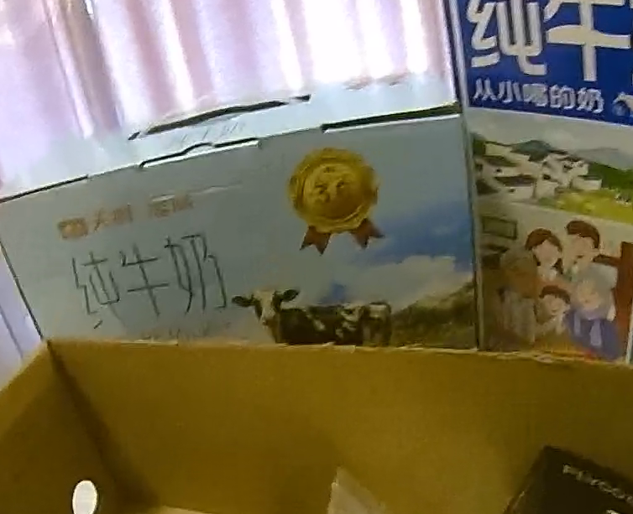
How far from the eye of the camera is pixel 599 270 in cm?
34.4

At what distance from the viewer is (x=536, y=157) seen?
1.130 ft

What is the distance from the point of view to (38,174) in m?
0.357

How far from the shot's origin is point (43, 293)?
0.360 meters

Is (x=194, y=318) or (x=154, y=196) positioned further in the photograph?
(x=194, y=318)

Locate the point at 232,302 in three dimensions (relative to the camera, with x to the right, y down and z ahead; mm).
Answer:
(-48, 25, 358)

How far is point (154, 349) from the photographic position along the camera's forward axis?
0.950 feet

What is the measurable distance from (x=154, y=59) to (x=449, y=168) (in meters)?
1.076

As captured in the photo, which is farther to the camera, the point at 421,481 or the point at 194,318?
the point at 194,318

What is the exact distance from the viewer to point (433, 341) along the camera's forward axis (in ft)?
1.202

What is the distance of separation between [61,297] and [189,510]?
15.1cm

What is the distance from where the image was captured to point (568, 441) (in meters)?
0.237

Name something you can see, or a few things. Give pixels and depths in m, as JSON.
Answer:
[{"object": "open cardboard box", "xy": [393, 399], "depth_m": 0.259}]

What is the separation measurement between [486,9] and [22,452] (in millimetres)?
343

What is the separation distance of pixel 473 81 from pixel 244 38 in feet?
3.158

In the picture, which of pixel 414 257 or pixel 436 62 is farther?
pixel 436 62

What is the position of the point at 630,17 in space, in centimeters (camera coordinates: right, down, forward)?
(15.4, -12.8, 27.2)

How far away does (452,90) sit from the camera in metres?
0.339
